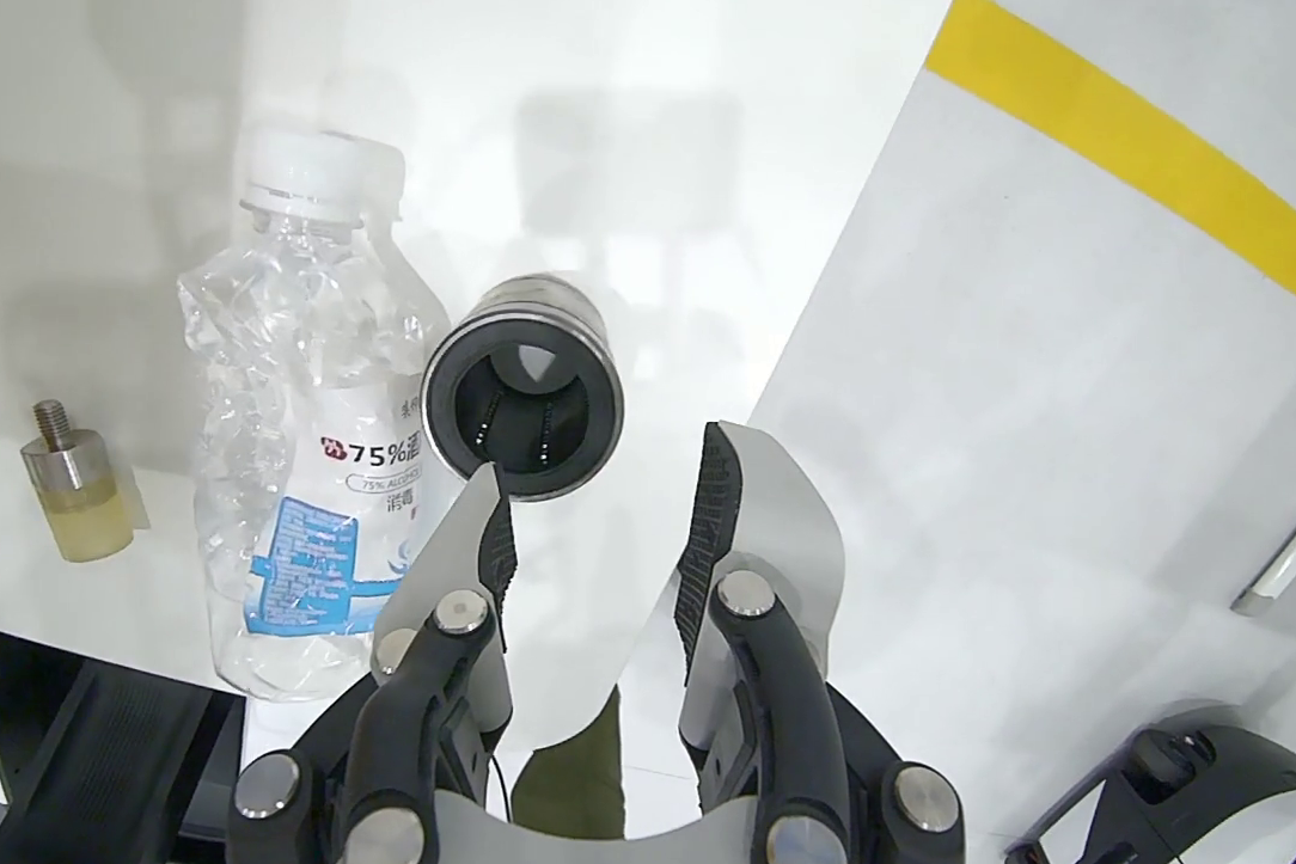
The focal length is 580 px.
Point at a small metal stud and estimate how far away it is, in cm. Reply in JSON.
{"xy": [81, 498], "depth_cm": 21.0}
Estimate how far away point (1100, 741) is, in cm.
117.9
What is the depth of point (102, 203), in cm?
18.0
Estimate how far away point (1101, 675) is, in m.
1.10
